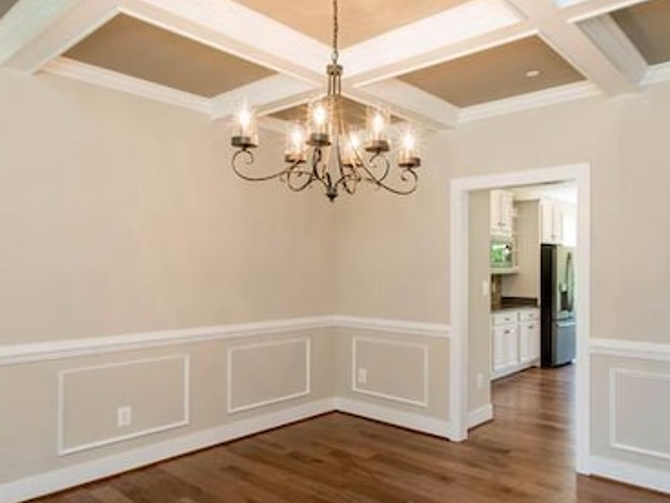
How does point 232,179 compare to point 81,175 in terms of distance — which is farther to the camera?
point 232,179

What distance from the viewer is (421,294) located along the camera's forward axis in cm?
440

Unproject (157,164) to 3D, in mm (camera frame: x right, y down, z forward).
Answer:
(-1268, -618, 3776)

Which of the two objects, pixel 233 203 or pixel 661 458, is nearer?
pixel 661 458

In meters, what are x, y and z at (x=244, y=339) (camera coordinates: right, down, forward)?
(-0.73, 0.74, 4.27)

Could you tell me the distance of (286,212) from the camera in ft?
15.2

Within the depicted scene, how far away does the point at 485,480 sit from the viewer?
336 centimetres

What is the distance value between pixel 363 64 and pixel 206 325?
7.44 ft

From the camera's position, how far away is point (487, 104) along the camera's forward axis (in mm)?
3963

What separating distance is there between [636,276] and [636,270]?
36 mm

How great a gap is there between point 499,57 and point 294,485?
2981 millimetres

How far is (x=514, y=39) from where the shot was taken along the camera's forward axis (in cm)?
255

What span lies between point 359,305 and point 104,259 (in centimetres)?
227

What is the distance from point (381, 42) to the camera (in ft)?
9.66

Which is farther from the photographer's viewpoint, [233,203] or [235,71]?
[233,203]

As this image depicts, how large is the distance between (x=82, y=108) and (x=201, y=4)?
4.53ft

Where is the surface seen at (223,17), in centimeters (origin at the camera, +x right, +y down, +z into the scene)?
(-55, -116, 260)

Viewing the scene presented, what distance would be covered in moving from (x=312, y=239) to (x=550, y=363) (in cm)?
410

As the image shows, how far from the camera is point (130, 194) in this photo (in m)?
3.62

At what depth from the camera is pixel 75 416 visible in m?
3.35

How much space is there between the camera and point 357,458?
377cm
